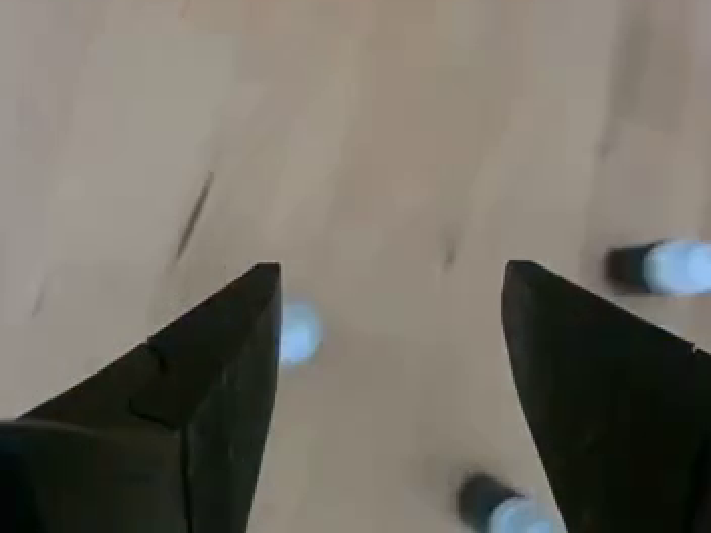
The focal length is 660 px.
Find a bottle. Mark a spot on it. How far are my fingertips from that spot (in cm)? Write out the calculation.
Where the fingertips would meet: at (373, 293), depth ≈ 11.0 cm
Bottle: at (673, 265), depth ≈ 20.6 cm
Forward = object depth − fingertip depth = 20.6 − 11.0 = 9.6 cm
Right of the fingertips ≈ 10.4 cm
Down from the fingertips ≈ 0.8 cm
Distance = √(forward² + right² + down²) = √(9.6² + 10.4² + 0.8²) = 14.2 cm
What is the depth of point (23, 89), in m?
0.205
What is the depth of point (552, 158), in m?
0.241
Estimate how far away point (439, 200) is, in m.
0.229
